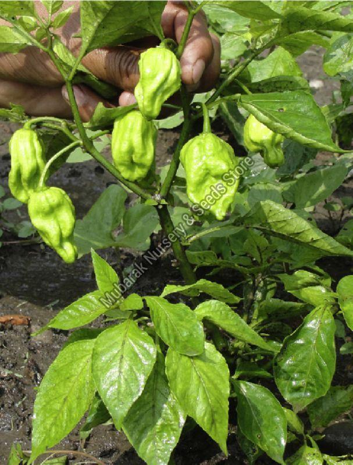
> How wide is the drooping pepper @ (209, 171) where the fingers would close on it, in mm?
Roughly 31 mm.
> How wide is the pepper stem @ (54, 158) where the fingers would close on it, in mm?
Roughly 3 mm.
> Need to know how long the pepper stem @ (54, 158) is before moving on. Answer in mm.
Roughly 38 mm.
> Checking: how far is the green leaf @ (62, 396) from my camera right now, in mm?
Roughly 543 mm.
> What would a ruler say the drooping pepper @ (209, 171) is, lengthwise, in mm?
Roughly 70 mm.
